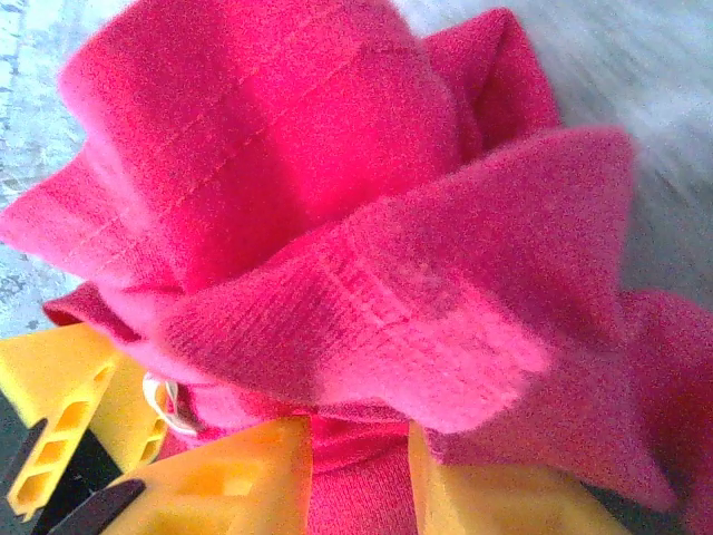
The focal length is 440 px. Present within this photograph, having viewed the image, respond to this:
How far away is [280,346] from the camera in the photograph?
0.062 m

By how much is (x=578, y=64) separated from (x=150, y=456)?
0.224m

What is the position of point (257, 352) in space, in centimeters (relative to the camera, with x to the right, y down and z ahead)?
(-1.4, 1.2, 6.3)

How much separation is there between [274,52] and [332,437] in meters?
0.074

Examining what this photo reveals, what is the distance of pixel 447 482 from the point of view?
0.063m

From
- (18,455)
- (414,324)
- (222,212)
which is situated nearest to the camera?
(414,324)

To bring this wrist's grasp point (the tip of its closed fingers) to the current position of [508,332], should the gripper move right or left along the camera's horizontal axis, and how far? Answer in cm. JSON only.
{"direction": "right", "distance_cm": 1.8}

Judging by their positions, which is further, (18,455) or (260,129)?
(18,455)

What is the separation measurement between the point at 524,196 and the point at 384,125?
26 mm

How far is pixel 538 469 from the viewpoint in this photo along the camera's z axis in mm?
64

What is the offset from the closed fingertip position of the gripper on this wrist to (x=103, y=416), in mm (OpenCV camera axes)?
(-117, 32, 103)

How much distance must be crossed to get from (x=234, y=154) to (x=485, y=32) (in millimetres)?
48

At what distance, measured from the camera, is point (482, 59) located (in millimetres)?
75

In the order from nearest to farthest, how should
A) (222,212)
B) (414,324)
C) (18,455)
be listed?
(414,324), (222,212), (18,455)

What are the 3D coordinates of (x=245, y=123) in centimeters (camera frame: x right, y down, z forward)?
(-1.9, -2.5, 7.4)

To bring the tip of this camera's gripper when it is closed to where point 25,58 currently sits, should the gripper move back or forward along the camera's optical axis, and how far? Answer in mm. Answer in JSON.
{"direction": "forward", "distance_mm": 193}

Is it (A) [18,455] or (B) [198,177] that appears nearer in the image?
(B) [198,177]

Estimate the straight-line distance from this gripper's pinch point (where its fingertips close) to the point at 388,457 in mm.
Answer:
7

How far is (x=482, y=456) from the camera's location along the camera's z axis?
6.4cm

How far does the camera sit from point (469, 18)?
0.077 metres

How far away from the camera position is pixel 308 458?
0.086m

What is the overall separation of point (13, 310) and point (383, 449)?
0.628m

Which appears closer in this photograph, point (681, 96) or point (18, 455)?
point (681, 96)

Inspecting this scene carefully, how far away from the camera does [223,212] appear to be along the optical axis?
0.252 feet

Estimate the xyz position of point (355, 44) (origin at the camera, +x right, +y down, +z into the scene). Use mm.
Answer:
(0, -36, 69)

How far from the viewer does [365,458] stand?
0.092 metres
